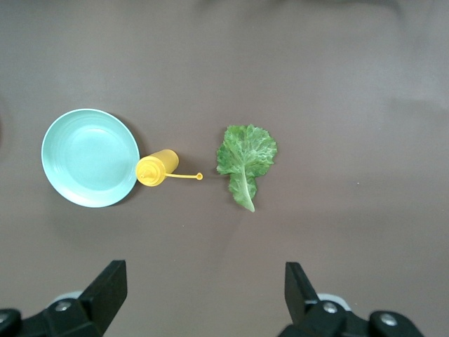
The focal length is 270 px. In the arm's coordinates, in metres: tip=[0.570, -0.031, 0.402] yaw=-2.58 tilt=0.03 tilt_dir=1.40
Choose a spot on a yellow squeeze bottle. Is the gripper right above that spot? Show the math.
Yellow squeeze bottle: at (156, 166)
Where the gripper would land: (223, 172)
Error right in the picture: about -0.099 m
Error up in the picture: about 0.029 m
Picture right, in the arm's axes = (cos(yaw), sin(yaw)) = (cos(-2.58), sin(-2.58)) = (-0.846, -0.533)
Picture up, in the arm's axes = (-sin(yaw), cos(yaw)) = (0.533, -0.846)
Move = error right * picture right + error up * picture up = -0.099 * (-0.846, -0.533) + 0.029 * (0.533, -0.846) = (0.099, 0.028) m
New position = tip + move = (0.570, -0.031) + (0.099, 0.028) = (0.669, -0.003) m
Length of the move = sqrt(0.099^2 + 0.028^2) = 0.103 m
Lined up (within 0.02 m)? 0.103 >= 0.02, so no
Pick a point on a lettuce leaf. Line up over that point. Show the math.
Lettuce leaf: at (247, 152)
Where the gripper would land: (223, 172)
Error right in the picture: about 0.048 m
Error up in the picture: about 0.039 m
Picture right, in the arm's axes = (cos(yaw), sin(yaw)) = (cos(-2.58), sin(-2.58)) = (-0.846, -0.533)
Picture up, in the arm's axes = (-sin(yaw), cos(yaw)) = (0.533, -0.846)
Move = error right * picture right + error up * picture up = 0.048 * (-0.846, -0.533) + 0.039 * (0.533, -0.846) = (-0.020, -0.059) m
New position = tip + move = (0.570, -0.031) + (-0.020, -0.059) = (0.550, -0.090) m
Length of the move = sqrt((-0.020)^2 + (-0.059)^2) = 0.062 m
Lined up already (within 0.02 m)? 0.062 >= 0.02, so no
